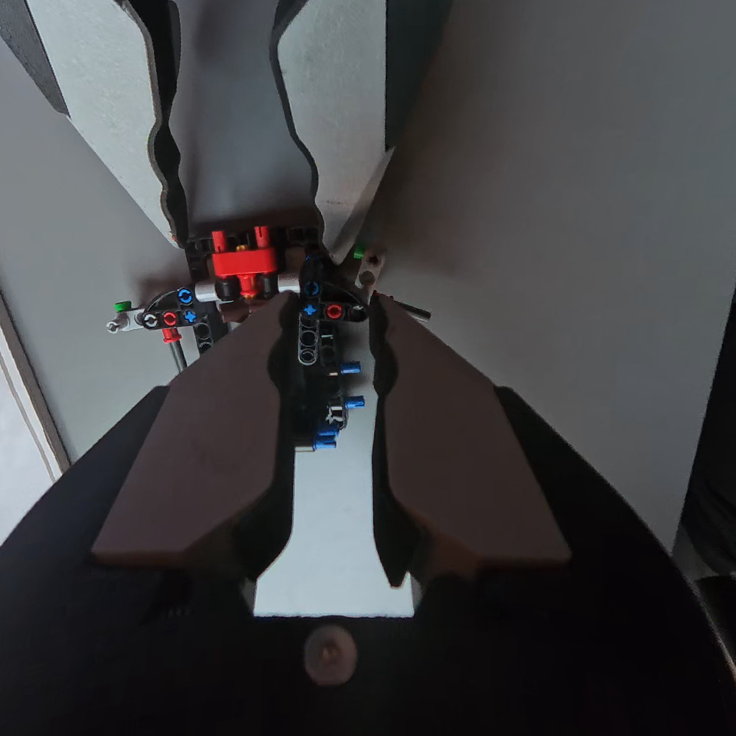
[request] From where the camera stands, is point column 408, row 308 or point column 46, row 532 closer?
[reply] point column 46, row 532
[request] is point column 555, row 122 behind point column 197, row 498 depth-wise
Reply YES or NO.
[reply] YES
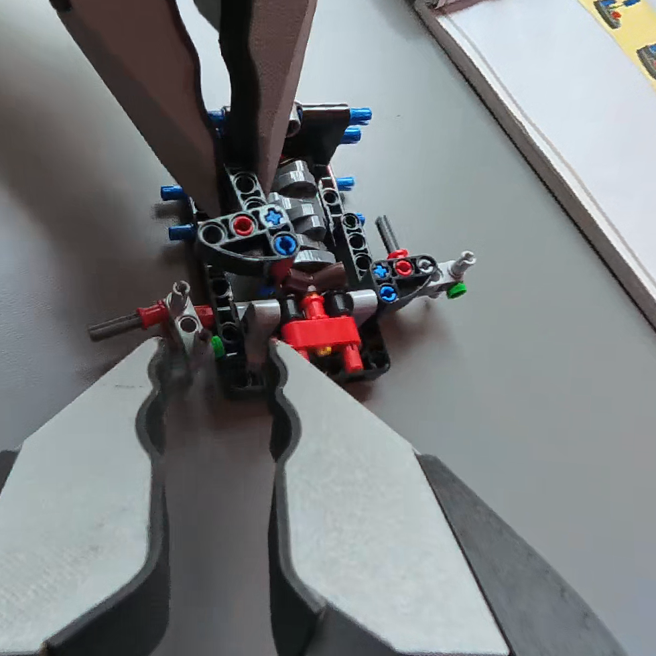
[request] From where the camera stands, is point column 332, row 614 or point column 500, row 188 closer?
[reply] point column 332, row 614
